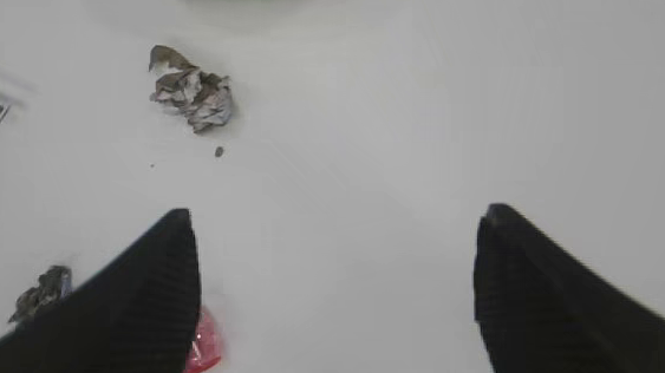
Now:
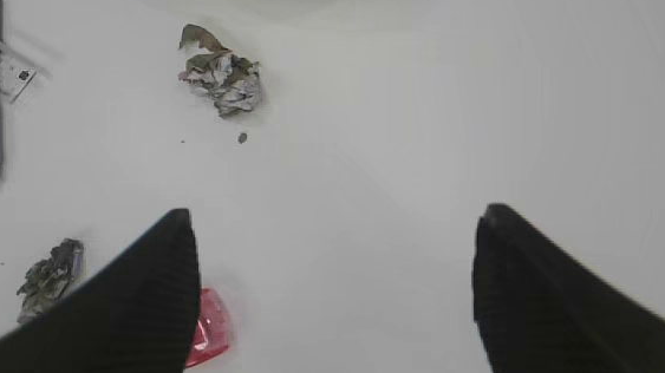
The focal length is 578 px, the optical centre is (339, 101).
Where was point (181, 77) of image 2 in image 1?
[152, 98]
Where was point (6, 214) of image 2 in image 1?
out of view
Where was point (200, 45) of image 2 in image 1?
[169, 65]
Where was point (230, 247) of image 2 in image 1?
[214, 259]
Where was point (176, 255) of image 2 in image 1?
on the gripper
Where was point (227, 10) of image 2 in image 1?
[193, 27]
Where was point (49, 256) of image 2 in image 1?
[37, 284]
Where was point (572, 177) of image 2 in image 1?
[542, 160]
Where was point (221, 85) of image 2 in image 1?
[192, 102]
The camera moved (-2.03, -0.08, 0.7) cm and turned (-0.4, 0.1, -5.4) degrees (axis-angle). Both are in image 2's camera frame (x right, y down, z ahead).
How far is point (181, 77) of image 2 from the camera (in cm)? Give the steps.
Same point in image 1: (152, 98)
Lens distortion: small
Corrected for the turn = (152, 98) rotated by (0.4, -0.1, 5.4) degrees = (152, 76)
Disparity in x = 152 - 181 = -29 px
Pixels from centre = 152 - 339 = -187 px
Depth = (focal length * move right - pixels from centre * move ahead) / disparity = (578 * (-2.03) - (-187) * 0.7) / (-29) = (-1173.34 - (-130.9)) / (-29) = -1042.44 / (-29) = 35.9 cm
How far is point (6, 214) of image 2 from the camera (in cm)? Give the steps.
Same point in image 1: out of view, so can't triangulate
Depth ~ 35.4 cm
